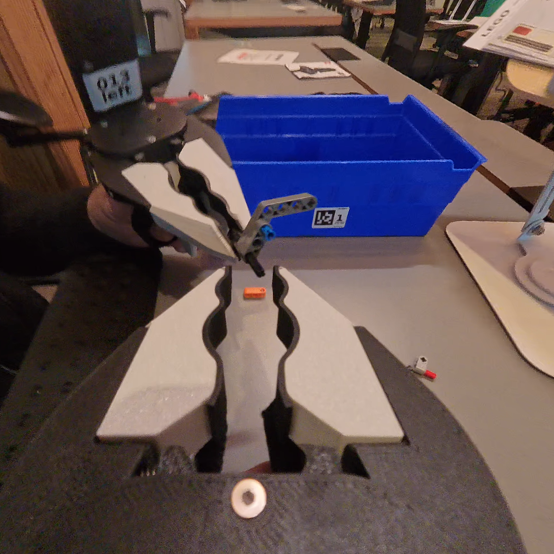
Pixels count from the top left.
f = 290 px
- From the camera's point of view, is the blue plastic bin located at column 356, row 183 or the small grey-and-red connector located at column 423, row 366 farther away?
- Farther: the blue plastic bin
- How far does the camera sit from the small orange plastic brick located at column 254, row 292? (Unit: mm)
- I'd say 303 millimetres.
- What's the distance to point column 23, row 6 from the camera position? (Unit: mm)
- 441 millimetres or so.
